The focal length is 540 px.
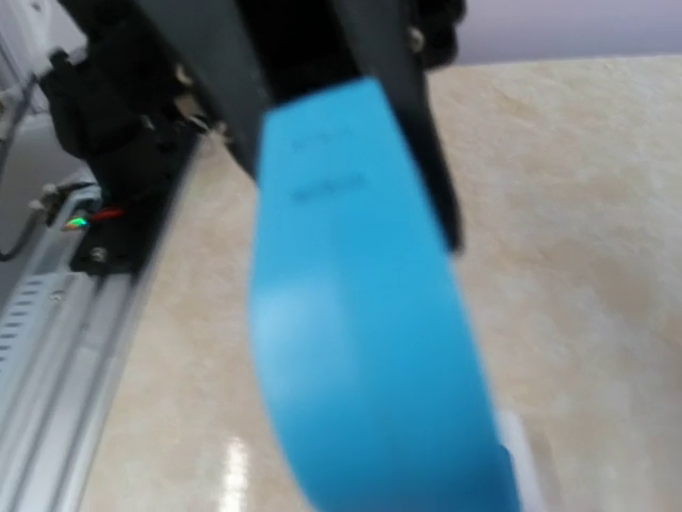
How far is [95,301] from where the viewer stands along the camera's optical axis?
0.397 meters

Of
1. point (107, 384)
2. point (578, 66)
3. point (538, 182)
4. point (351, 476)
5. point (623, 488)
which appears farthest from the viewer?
point (578, 66)

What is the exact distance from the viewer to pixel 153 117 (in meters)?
0.146

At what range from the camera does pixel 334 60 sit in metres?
0.135

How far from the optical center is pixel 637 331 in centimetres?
30.4

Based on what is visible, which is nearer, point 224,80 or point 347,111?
point 347,111

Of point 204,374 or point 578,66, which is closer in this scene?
point 204,374

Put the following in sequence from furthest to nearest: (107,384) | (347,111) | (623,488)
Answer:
1. (107,384)
2. (623,488)
3. (347,111)

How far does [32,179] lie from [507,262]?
0.495 metres

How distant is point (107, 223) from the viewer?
44.3cm

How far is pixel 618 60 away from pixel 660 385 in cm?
39.5

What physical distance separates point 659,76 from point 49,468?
0.628 m

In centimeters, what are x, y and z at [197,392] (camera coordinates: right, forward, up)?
(-8.6, 32.7, -8.4)

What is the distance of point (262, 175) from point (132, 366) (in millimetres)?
331

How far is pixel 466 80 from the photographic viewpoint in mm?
533

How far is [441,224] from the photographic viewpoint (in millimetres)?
84

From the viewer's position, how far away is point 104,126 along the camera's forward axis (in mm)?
384

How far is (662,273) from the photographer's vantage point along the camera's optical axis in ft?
1.080

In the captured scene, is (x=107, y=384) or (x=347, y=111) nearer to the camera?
(x=347, y=111)

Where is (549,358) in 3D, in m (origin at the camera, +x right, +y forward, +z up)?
(0.125, 0.303, -0.060)

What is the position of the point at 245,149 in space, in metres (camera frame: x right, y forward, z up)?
(-0.015, 0.088, 0.018)

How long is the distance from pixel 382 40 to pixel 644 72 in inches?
21.34

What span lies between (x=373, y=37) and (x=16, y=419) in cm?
35.9
